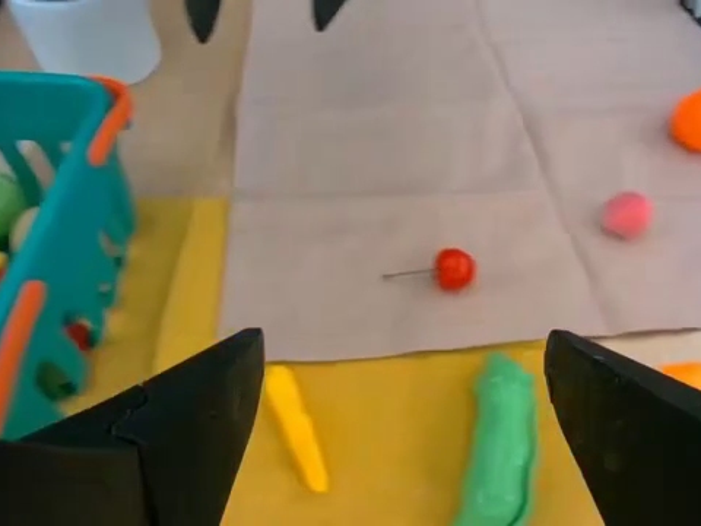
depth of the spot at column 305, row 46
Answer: Approximately 44.4 centimetres.
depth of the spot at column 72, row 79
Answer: Approximately 25.9 centimetres.
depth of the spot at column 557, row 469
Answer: Approximately 22.8 centimetres.
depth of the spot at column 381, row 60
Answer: Approximately 43.2 centimetres.
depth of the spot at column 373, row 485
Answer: Approximately 22.4 centimetres.
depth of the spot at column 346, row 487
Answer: Approximately 22.4 centimetres.
